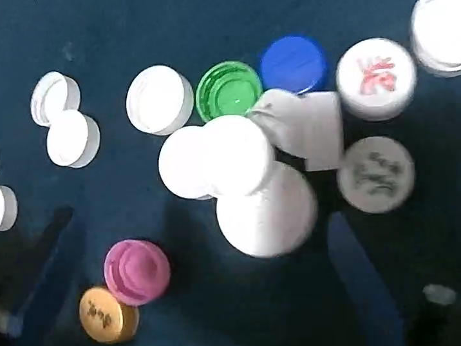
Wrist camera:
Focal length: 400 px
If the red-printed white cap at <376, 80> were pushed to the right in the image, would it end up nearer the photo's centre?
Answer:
no
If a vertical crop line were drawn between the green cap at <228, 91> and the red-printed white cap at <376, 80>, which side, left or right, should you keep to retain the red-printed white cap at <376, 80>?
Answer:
right
